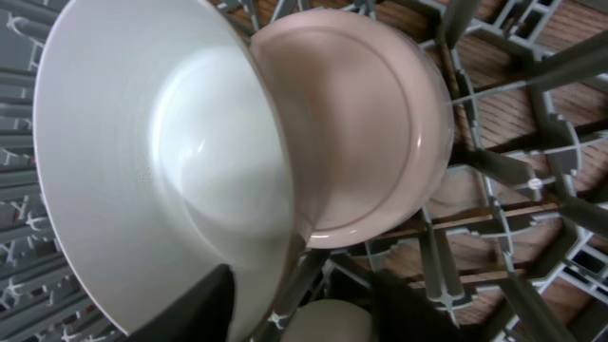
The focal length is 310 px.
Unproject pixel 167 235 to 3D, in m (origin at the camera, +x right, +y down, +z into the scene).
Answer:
(-0.069, 0.032, 0.154)

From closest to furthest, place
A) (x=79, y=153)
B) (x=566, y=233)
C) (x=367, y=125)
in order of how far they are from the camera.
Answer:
(x=367, y=125) < (x=79, y=153) < (x=566, y=233)

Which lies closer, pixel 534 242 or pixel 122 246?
pixel 122 246

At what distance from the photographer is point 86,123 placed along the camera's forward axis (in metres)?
0.13

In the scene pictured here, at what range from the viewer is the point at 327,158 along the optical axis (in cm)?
11.8

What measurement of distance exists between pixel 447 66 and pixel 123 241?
0.19 m

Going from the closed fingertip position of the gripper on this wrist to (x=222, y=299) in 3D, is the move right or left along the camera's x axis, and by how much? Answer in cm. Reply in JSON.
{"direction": "left", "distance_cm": 2.0}

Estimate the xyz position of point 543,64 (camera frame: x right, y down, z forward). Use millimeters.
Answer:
(120, -54, 153)

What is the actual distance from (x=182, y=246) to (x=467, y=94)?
0.17 meters

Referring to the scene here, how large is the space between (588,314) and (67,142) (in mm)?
282

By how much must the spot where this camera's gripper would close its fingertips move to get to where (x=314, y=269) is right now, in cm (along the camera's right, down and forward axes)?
(0.8, 3.4, 11.9)

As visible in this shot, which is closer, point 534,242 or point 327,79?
point 327,79

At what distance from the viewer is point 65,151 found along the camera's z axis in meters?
0.13

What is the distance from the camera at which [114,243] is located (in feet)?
0.47

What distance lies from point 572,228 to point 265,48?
18.8cm

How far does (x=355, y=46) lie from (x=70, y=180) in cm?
13.3

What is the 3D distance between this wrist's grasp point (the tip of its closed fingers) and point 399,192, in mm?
49

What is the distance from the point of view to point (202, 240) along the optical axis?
15.3 centimetres

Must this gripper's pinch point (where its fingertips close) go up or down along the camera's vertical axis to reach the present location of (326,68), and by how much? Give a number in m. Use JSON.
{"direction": "up", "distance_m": 0.072}

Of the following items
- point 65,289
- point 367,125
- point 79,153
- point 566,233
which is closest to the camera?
point 367,125

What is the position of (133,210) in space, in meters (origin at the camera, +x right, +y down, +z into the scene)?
(-0.084, 0.019, 0.150)

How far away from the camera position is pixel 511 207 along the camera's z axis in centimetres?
18.0

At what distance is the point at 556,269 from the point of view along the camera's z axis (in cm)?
16.9

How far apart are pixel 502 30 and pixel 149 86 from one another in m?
0.18

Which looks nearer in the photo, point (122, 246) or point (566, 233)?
point (122, 246)

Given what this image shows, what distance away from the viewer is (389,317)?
0.08m

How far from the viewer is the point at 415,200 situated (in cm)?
11.8
